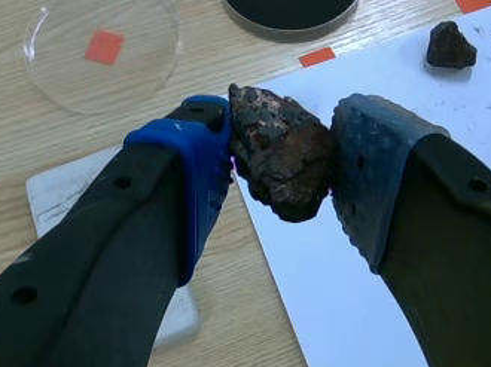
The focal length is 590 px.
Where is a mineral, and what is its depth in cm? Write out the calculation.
Position in the image: (280, 152)
Opposite edges: (231, 153), (335, 153)
Size in the image = 335 − 231 = 104 px
Real size ≈ 2.4 cm
Depth = focal length × real size / size in the image = 590 × 2.4 / 104 = 13.6 cm
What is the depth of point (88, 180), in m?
0.30
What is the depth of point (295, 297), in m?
0.28
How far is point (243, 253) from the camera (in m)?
0.29
